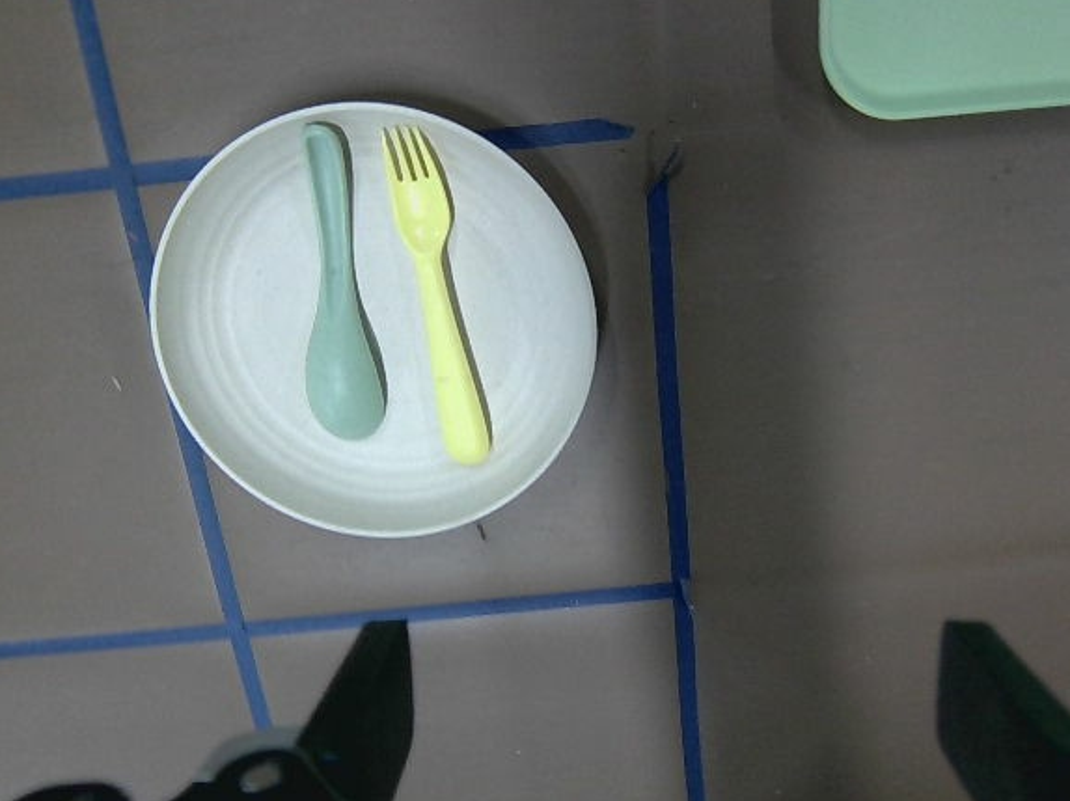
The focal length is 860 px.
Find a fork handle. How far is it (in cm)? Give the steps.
Position in the image: (457, 397)
Edge pixels: (430, 256), (471, 462)
Apparent size = √((471 - 430)² + (462 - 256)²) = 210 px
Actual size ≈ 9.4 cm
Depth = focal length · actual size / apparent size = 860 · 9.4 / 210 = 38.5 cm
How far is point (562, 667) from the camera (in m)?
0.43
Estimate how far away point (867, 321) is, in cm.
38.6
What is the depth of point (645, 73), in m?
0.35
